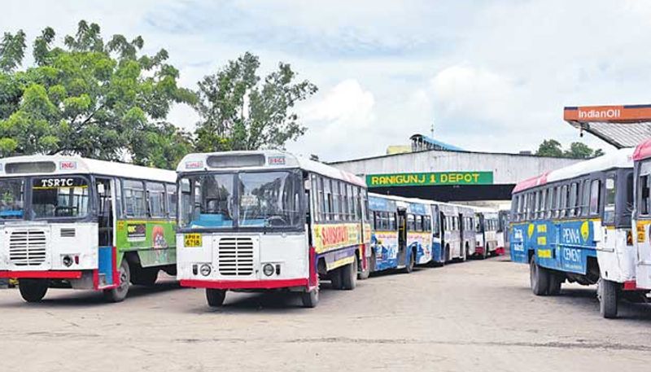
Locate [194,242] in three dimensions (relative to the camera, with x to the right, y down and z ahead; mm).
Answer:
(-2356, 1007, 15586)

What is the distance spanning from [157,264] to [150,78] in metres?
20.9

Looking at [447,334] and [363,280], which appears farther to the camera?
[363,280]

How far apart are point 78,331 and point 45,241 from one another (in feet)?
13.2

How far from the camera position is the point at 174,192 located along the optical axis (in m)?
21.8

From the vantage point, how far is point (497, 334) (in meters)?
12.7

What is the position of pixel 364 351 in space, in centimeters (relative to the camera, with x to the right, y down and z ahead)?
(50, 208, 1096)

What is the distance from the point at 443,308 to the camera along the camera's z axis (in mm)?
16766

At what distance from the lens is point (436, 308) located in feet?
55.0

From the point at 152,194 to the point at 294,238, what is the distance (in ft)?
19.8

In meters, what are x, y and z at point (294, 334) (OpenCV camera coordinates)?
(-0.46, 2.18, 12.78)

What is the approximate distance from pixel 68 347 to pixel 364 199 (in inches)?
522

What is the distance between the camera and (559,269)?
59.0 feet

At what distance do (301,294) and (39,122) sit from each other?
46.0ft

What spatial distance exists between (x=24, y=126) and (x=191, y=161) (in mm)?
13872

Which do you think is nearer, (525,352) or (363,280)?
(525,352)

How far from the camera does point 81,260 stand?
54.9ft

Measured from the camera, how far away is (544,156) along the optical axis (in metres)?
49.3

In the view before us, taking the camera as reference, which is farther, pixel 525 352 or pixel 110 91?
pixel 110 91

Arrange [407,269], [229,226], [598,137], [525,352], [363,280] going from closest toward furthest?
[525,352] → [229,226] → [363,280] → [407,269] → [598,137]

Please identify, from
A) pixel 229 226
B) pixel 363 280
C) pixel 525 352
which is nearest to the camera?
pixel 525 352

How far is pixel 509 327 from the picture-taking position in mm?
13711

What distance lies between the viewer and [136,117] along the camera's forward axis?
105 feet
